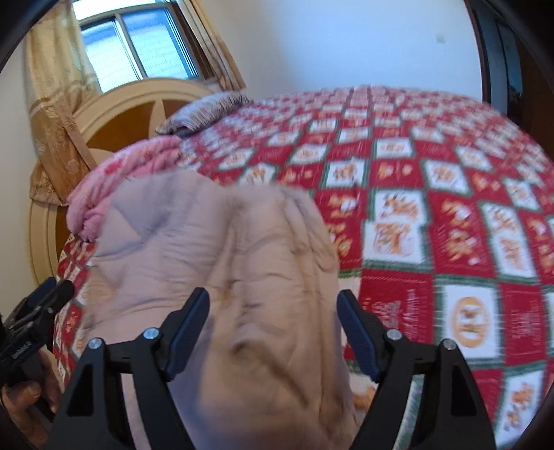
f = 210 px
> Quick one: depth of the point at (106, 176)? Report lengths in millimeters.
554 millimeters
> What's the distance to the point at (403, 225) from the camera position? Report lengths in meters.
0.229 meters
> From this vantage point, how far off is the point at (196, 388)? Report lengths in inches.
3.4 inches
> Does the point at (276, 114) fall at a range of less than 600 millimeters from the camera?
No
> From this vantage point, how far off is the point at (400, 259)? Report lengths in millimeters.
202 millimeters
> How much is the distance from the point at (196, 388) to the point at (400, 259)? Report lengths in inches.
8.8 inches
